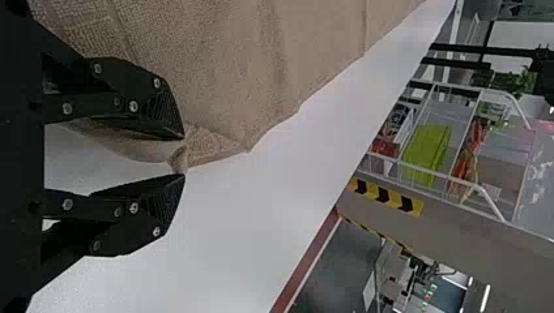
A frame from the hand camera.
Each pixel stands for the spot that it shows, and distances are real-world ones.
**Between point (85, 164) and point (354, 14), how far is it?**
0.383 meters

**Report the point-to-point distance between point (303, 191) and point (196, 266).**
0.202 meters

**Please tell me the depth of point (354, 14) as seen from the camera.**
0.408 meters

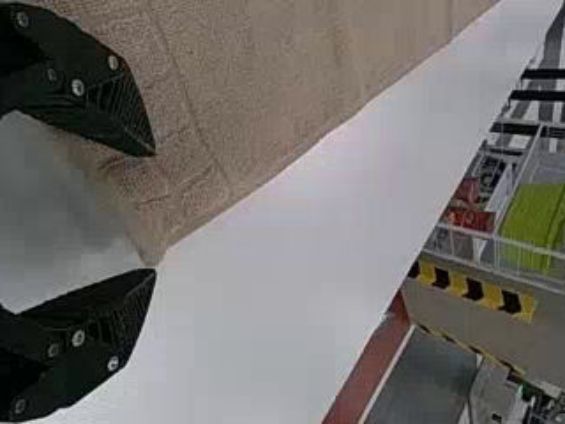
**Between point (83, 172) and point (406, 338), how far is it?**
3.198 meters

**Report the point-to-point distance between point (336, 145) and point (424, 43).**
0.181 meters

**Please tell me the depth of point (203, 60) as seen from the camera.**
0.245 meters

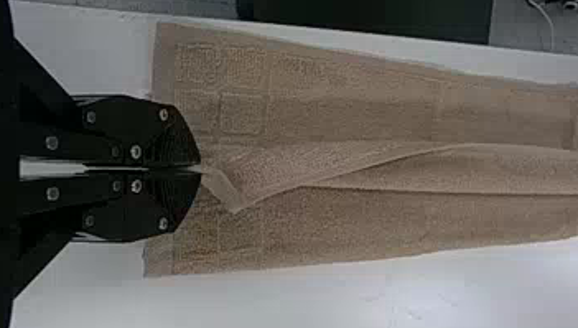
**Between point (336, 144) and point (433, 5), how far is it?**
0.715 meters

**Report the point-to-point distance between point (509, 28) and point (348, 168).**
1.408 meters

**Please tell me the depth of point (83, 48) as seen from the camera.**
0.234 meters

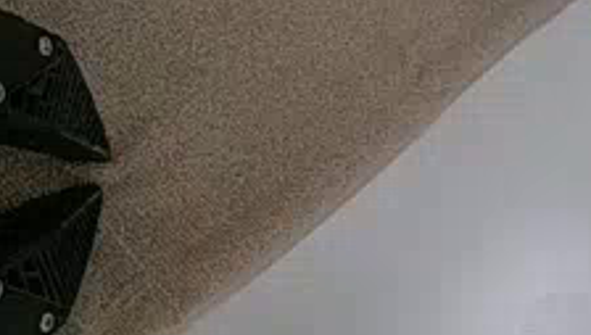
**Between point (486, 328) and point (544, 175), how far is it?**
0.093 meters

**Report the point-to-point distance between point (275, 27) and point (315, 328).**
0.142 meters

**Please tell me the depth of point (544, 175) as seen from the camera.**
0.316 meters

